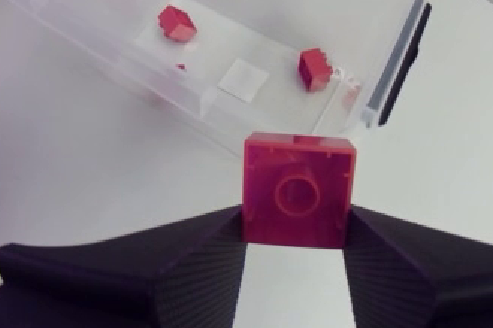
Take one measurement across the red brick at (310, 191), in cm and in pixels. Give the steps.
True span ≈ 3.0 cm
Endpoints: (242, 187), (350, 194)
Apparent span = sqrt((350 - 242)^2 + (194 - 187)^2) = 108 px
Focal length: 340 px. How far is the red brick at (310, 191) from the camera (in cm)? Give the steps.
Distance = focal length * true span / apparent span = 340 * 3.0 / 108 = 9.4 cm
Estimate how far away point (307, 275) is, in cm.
28.0
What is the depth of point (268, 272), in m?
0.28
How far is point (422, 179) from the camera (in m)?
0.33
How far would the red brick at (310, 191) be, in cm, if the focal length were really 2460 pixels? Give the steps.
Distance = focal length * true span / apparent span = 2460 * 3.0 / 108 = 68.3 cm
